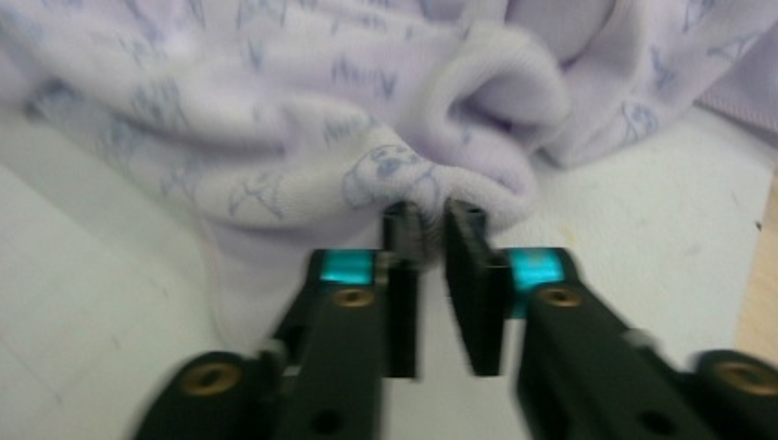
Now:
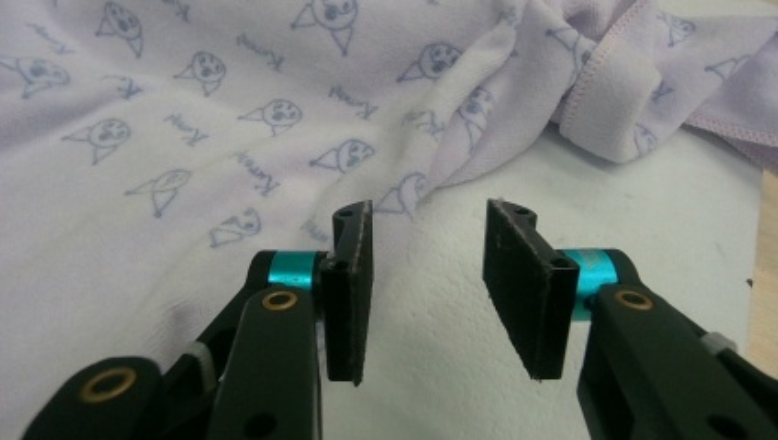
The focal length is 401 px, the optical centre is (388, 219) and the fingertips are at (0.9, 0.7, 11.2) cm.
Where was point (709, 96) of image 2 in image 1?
[718, 77]
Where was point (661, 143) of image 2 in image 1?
[666, 124]
